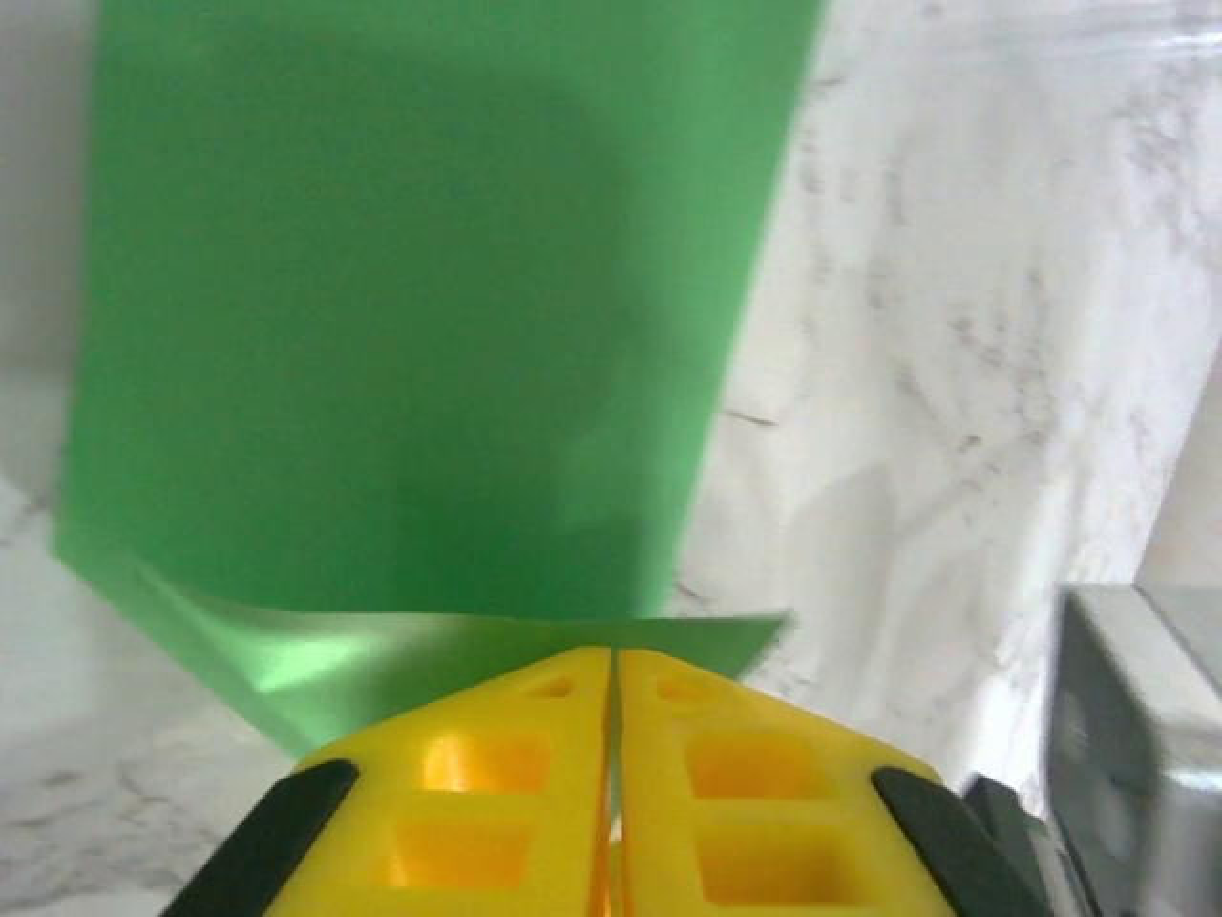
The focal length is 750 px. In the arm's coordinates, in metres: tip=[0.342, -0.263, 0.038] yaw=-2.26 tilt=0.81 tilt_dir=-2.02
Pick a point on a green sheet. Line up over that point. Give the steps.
Green sheet: at (422, 249)
Where the gripper would land: (533, 635)
Error right in the picture ≈ -0.007 m
Error up in the picture ≈ 0.053 m
Picture right, in the arm's axes = (cos(yaw), sin(yaw)) = (cos(-2.26), sin(-2.26)) = (-0.636, -0.772)
Picture up, in the arm's axes = (-sin(yaw), cos(yaw)) = (0.772, -0.636)
Move = error right · picture right + error up · picture up = -0.007 · (-0.636, -0.772) + 0.053 · (0.772, -0.636) = (0.045, -0.028) m
Target = tip + move = (0.342, -0.263) + (0.045, -0.028) = (0.387, -0.291) m
Length of the move = √(0.045² + (-0.028)²) = 0.053 m
Already lined up (within 0.02 m)? 0.053 ≥ 0.02, so no
